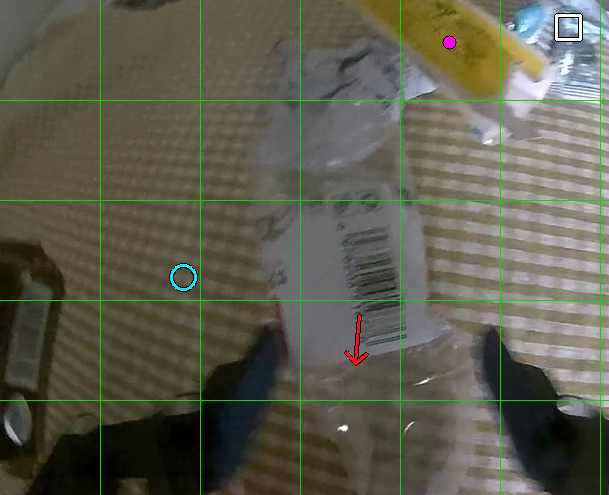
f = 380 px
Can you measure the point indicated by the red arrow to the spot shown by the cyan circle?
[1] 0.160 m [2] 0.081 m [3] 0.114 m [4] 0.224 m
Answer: [3] 0.114 m
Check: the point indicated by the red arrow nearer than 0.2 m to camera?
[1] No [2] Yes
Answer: [2] Yes
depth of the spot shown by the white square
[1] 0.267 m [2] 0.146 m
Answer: [2] 0.146 m
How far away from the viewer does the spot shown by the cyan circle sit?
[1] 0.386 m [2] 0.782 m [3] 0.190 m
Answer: [3] 0.190 m
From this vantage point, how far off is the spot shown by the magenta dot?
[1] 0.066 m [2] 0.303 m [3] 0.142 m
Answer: [3] 0.142 m
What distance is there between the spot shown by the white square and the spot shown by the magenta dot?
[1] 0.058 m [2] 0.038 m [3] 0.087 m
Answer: [3] 0.087 m
